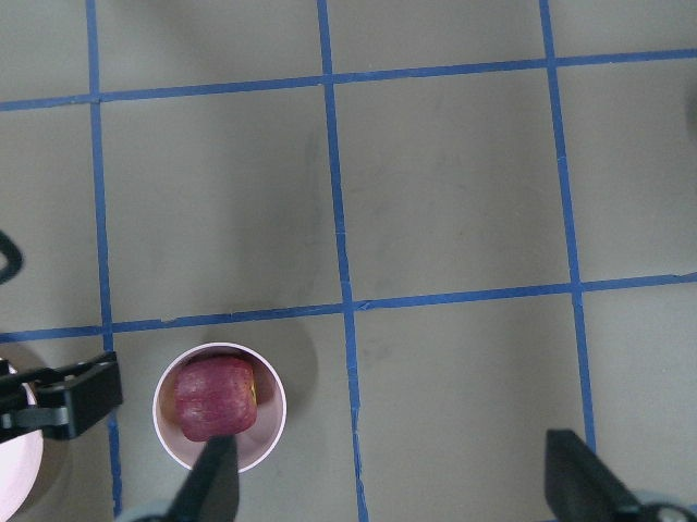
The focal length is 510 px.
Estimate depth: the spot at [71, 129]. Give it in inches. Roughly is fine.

20 inches.

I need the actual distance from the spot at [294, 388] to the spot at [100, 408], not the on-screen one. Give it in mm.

242 millimetres.

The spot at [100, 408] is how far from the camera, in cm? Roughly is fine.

29 centimetres.

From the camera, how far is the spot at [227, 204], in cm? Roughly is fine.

52 centimetres.

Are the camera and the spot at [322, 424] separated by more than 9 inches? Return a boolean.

True

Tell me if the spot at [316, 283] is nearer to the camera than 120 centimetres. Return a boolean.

True

